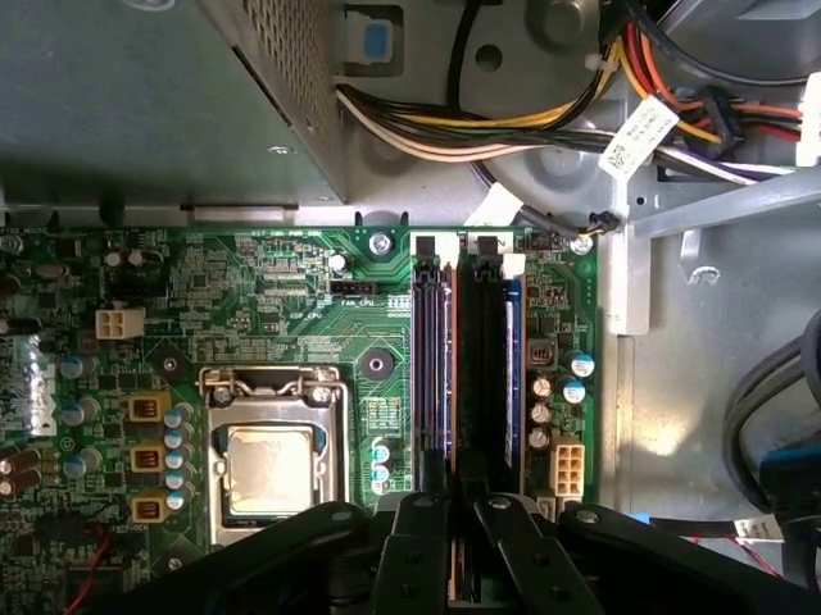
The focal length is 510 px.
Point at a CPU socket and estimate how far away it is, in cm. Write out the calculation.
Location: (277, 419)
Endpoints: (208, 457), (346, 447)
Apparent span = sqrt((346 - 208)^2 + (457 - 447)^2) = 138 px
Physical span ≈ 4.9 cm
Distance = focal length * physical span / apparent span = 510 * 4.9 / 138 = 18.1 cm
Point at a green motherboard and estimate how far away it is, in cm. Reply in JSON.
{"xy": [209, 383], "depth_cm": 18.1}
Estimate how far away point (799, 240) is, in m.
0.201
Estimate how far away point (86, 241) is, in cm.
18.1
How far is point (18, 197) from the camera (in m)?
0.173
